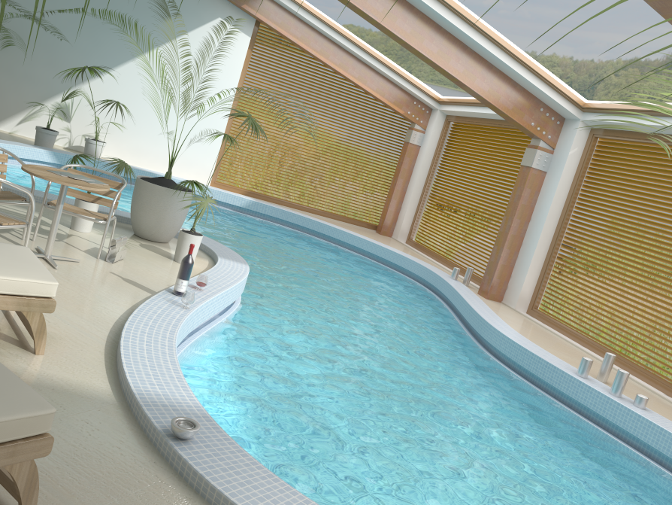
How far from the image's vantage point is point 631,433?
6.25 m

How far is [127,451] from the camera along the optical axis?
3.05 m

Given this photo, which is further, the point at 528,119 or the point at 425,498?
the point at 528,119

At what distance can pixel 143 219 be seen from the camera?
7.31 metres

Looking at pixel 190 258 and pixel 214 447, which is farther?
pixel 190 258

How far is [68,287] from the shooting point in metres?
5.05

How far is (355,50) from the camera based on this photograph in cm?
1389

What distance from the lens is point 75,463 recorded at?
9.30ft

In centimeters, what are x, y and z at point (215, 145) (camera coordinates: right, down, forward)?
(-258, -228, 1417)

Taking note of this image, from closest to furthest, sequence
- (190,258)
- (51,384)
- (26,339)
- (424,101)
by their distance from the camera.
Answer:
1. (51,384)
2. (26,339)
3. (190,258)
4. (424,101)

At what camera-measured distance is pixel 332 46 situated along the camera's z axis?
553 inches

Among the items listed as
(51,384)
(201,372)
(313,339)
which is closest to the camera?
(51,384)

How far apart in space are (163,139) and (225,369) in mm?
9717

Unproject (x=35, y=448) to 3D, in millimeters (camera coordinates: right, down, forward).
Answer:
(-1046, 683, 2325)

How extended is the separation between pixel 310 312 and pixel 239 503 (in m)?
4.79

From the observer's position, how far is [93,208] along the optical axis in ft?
22.5

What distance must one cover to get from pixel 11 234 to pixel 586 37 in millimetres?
16789

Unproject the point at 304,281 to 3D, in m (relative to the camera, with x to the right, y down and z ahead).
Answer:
(-0.44, 0.40, 9.07)

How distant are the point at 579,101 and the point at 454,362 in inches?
188

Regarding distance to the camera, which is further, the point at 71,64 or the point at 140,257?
the point at 71,64

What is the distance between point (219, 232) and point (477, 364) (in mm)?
5051

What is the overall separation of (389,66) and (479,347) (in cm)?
762

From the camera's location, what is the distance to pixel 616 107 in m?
9.16
